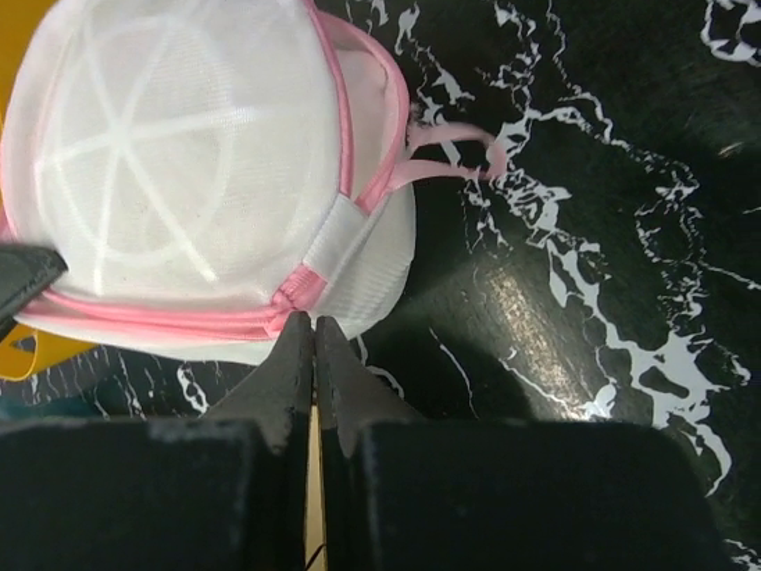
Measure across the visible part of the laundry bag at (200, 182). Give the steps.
True size ≈ 18.2 cm
Edges: (32, 40), (370, 326)
Apparent size = √((370 − 32)² + (326 − 40)²) = 443 px
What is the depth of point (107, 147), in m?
0.194
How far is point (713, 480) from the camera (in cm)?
21.7
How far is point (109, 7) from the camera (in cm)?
19.8
